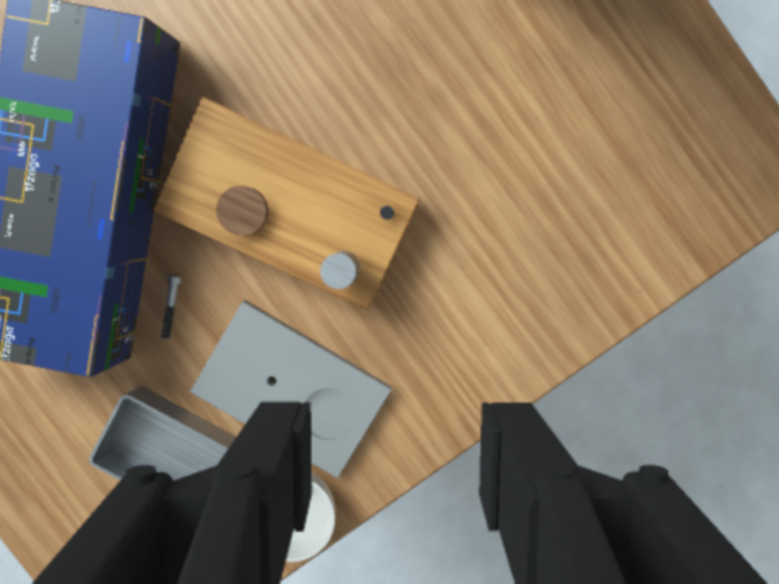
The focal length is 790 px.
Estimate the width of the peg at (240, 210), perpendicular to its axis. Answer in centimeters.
3 centimeters
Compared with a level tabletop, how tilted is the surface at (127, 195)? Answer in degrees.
90°
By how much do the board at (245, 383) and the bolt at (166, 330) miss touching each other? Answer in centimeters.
3 centimeters
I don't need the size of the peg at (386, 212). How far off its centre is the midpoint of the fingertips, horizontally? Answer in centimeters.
5 centimeters
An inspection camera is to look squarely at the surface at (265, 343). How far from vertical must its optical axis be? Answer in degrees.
0°
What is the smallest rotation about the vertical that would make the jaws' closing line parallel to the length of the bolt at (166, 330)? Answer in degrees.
80°
